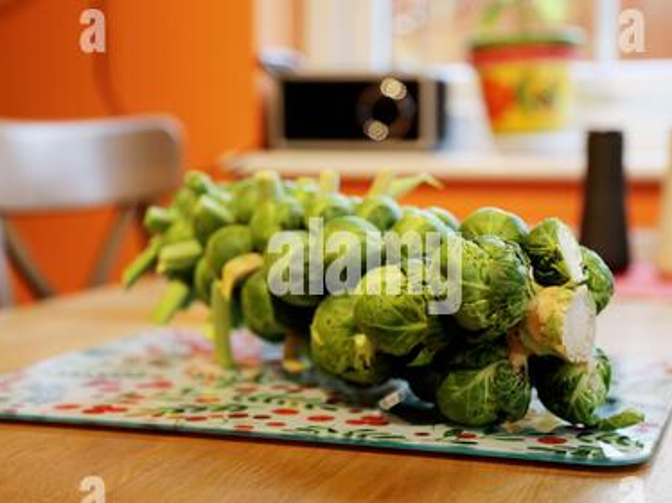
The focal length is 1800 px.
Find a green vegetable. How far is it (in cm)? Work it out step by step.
Location: (399, 293)
Edges: (144, 225), (640, 415)
Size in pixels = √((640 - 144)² + (415 - 225)²) = 531 px
Physical size ≈ 29.7 cm
Distance from the camera = focal length · physical size / size in pixels = 1800 · 29.7 / 531 = 100.7 cm
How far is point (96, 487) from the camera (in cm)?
90.8
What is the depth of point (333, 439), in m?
0.980
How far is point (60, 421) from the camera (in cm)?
102.8
